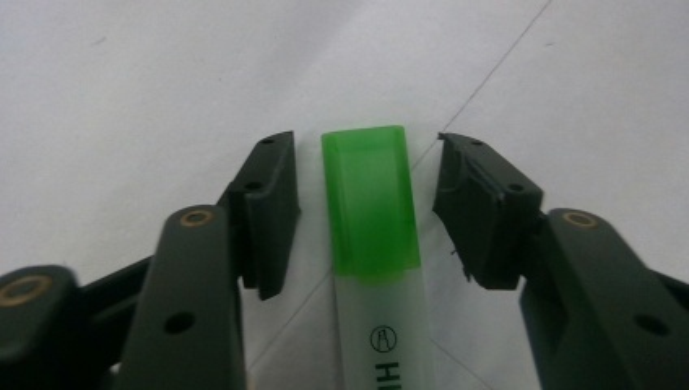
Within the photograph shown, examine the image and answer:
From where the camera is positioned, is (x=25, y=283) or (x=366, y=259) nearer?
(x=25, y=283)

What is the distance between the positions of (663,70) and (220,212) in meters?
0.140

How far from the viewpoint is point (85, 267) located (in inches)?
4.17

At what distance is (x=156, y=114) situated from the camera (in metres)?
0.109

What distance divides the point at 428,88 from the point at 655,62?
0.073 meters

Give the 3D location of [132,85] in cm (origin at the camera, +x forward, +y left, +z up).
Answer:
(10.9, 6.6, 3.4)

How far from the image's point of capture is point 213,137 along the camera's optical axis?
109 millimetres

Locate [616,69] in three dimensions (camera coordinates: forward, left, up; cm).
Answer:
(11.1, -8.7, 4.0)

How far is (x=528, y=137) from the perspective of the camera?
0.110 metres

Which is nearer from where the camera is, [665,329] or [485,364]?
[665,329]

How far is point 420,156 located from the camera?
0.358 feet

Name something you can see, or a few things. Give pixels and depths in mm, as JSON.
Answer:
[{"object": "green-capped highlighter", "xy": [371, 220], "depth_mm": 94}]

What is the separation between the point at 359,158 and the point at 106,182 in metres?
0.079

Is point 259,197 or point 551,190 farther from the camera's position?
point 551,190

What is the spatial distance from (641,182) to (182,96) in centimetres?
14.6

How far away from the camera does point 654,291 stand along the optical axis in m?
0.054

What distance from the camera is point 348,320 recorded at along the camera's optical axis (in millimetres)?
94

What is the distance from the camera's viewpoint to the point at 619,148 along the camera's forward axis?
110 mm
